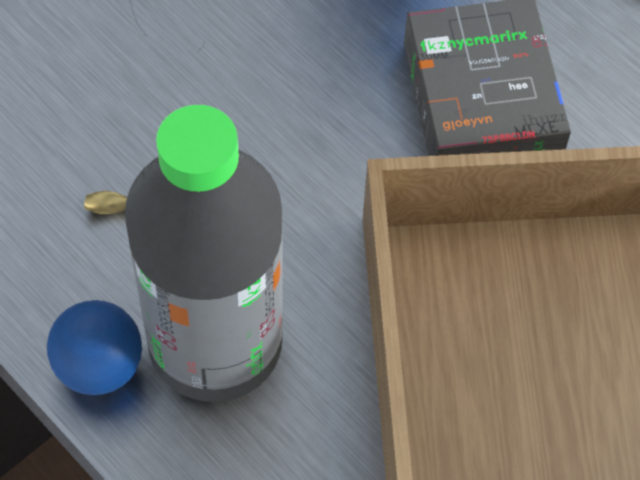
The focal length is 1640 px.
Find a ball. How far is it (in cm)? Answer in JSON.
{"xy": [94, 347], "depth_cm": 72.0}
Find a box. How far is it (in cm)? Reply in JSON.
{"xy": [485, 79], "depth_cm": 80.4}
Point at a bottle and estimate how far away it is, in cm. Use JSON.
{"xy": [207, 258], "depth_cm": 63.7}
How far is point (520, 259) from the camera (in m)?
0.787
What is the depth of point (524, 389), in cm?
75.5
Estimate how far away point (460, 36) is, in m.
0.816
